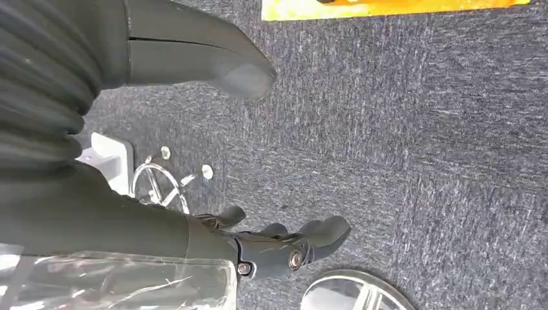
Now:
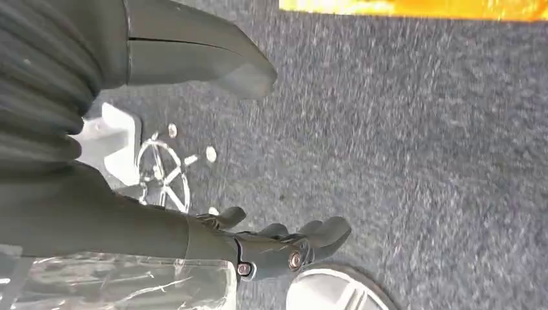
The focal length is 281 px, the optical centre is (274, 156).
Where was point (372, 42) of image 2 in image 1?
[357, 44]
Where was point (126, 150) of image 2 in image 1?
[119, 178]
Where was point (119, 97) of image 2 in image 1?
[108, 125]
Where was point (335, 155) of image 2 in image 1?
[333, 158]
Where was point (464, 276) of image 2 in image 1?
[478, 265]
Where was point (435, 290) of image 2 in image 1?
[451, 283]
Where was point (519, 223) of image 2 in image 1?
[525, 205]
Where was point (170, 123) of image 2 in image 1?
[163, 145]
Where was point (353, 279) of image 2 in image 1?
[366, 282]
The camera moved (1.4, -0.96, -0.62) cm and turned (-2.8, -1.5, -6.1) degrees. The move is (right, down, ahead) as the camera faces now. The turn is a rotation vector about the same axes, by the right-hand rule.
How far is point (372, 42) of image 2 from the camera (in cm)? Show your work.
In image 1: (357, 44)
Lens distortion: small
With the camera's turn undone = (357, 44) rotated by (2.8, 1.5, 6.1) degrees = (379, 37)
Disparity in x = 379 - 372 = 7 px, too small to triangulate
Depth by eye: about 58.6 cm
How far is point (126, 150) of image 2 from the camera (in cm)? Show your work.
In image 1: (119, 178)
Lens distortion: small
With the camera's turn undone = (119, 178) rotated by (2.8, 1.5, 6.1) degrees = (128, 148)
Disparity in x = 128 - 126 = 2 px, too small to triangulate
Depth by eye: about 120.2 cm
